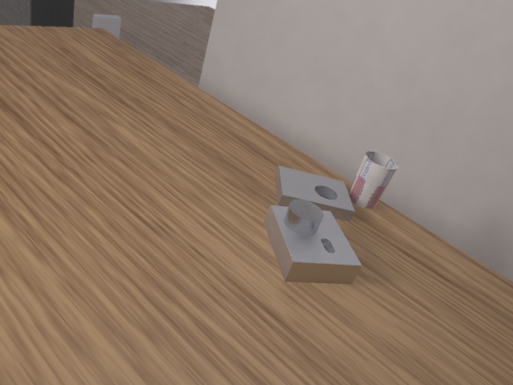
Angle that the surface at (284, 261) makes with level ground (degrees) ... 90
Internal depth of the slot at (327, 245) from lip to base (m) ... 0.008
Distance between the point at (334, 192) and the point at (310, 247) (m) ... 0.142
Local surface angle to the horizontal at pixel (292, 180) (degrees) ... 0
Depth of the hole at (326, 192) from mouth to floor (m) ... 0.013
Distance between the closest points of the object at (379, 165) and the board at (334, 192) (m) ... 0.010
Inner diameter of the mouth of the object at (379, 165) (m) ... 0.039
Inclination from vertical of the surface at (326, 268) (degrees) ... 1
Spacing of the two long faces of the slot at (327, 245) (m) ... 0.010
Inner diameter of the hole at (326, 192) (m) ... 0.029
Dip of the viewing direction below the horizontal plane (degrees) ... 31
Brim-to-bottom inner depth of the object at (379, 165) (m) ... 0.059
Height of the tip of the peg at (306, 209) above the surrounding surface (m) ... 0.018
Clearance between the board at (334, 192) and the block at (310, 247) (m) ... 0.025
